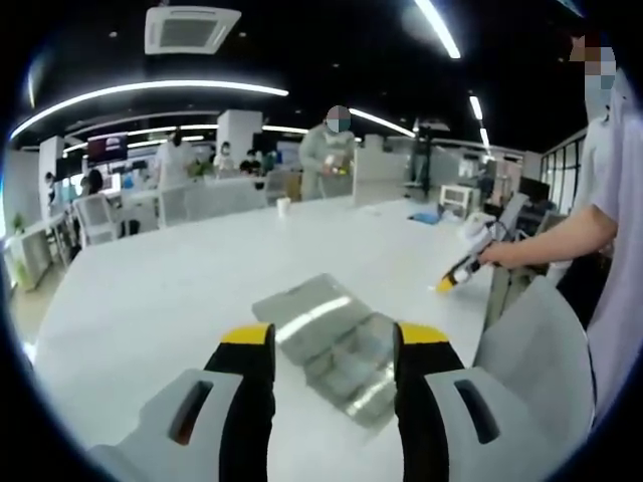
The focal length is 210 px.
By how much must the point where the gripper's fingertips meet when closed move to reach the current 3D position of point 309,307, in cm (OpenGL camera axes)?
(-2.9, -6.9, -20.7)

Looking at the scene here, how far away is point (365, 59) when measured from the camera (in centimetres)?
267.4

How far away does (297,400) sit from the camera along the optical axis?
214mm

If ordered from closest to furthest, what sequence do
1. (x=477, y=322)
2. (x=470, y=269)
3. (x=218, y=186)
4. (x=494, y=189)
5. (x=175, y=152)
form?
(x=477, y=322) < (x=470, y=269) < (x=218, y=186) < (x=175, y=152) < (x=494, y=189)

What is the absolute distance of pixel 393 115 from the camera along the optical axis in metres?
4.69

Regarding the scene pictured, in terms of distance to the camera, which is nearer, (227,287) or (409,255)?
(227,287)

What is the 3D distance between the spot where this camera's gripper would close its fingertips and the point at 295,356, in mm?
172

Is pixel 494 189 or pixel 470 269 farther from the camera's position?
pixel 494 189

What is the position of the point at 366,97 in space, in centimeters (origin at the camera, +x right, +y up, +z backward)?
(85.4, 315.7, -419.5)

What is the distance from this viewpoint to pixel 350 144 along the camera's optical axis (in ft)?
5.52

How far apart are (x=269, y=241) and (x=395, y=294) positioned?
0.48 meters

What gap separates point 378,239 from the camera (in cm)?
79.9

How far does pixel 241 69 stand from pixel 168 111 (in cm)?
230.8

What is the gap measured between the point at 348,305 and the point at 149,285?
0.51 m

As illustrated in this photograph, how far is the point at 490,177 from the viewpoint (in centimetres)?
419.5

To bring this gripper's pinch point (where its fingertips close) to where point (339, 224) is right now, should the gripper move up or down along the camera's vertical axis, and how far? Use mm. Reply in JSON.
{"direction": "up", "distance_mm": 94}

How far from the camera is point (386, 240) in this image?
792 millimetres

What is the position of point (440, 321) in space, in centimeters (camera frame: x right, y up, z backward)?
(22.1, -17.5, -35.9)

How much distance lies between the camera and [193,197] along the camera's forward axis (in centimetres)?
96.4

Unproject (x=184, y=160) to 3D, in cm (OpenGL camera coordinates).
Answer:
(-156.8, 79.7, -182.4)

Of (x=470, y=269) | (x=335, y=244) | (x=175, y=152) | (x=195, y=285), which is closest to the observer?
(x=470, y=269)

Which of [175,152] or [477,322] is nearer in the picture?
[477,322]

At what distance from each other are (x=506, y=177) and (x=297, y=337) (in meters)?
6.07

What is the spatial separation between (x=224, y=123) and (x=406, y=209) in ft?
17.70

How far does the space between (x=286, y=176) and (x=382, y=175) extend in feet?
6.71

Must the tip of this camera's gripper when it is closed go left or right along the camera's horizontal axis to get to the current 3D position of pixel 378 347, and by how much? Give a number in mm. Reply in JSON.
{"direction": "right", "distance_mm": 69}

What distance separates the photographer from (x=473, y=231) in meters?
0.37
